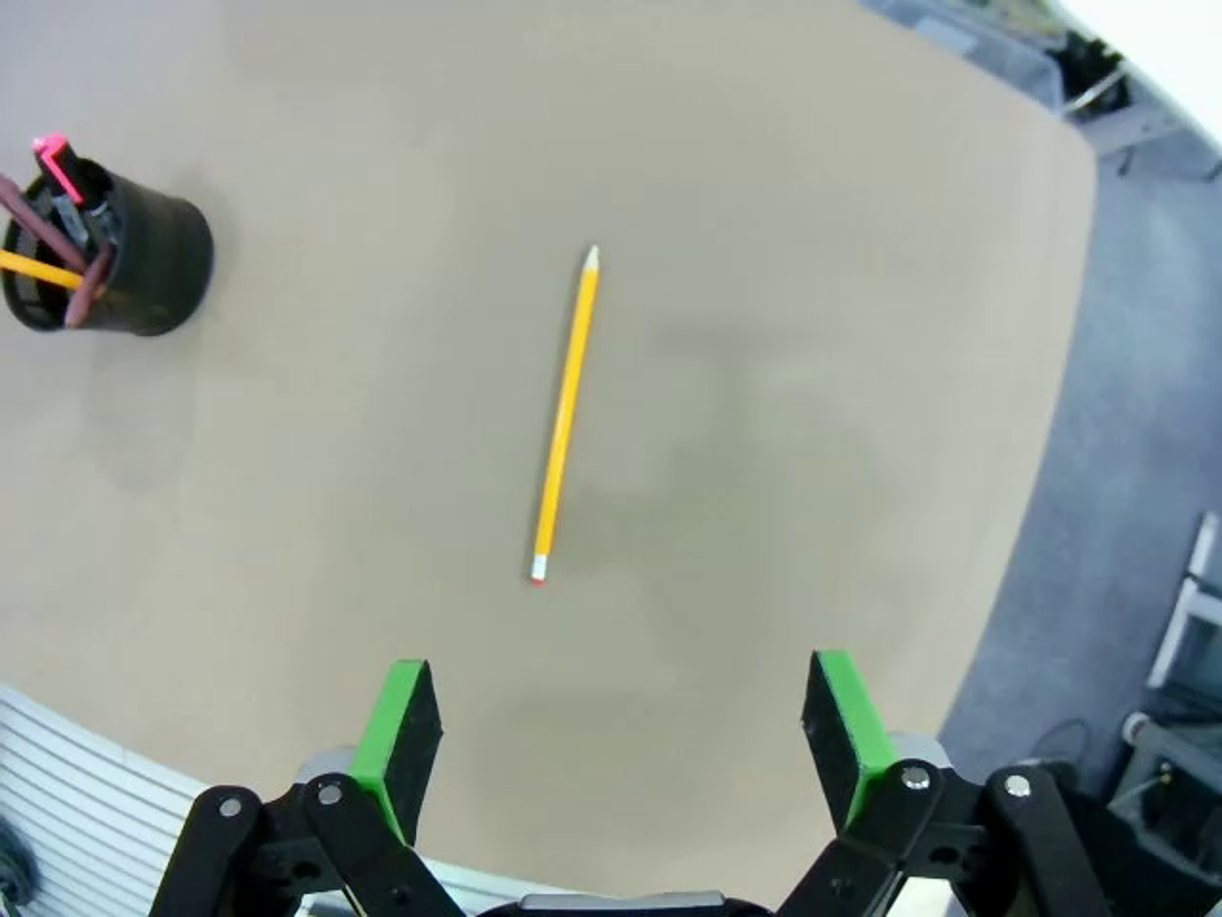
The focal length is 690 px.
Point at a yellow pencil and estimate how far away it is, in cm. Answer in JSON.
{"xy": [568, 409], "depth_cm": 35.7}
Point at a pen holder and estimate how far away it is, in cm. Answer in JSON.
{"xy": [144, 258], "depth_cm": 26.3}
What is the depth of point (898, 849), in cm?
8.2
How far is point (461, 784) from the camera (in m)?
0.391
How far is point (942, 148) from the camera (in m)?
0.359
